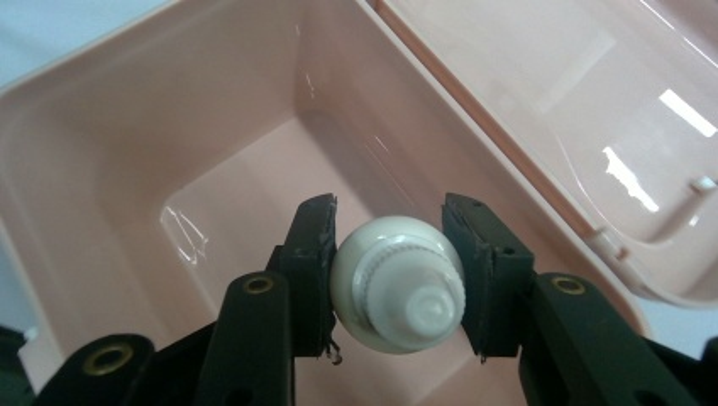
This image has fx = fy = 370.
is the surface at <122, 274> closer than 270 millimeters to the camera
yes
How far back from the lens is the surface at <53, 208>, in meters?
0.154 meters
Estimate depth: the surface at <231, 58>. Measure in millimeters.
192 millimeters
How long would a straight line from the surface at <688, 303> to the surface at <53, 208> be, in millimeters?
243 millimeters
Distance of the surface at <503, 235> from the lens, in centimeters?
8.0 centimeters
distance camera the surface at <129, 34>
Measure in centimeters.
14.8 centimeters
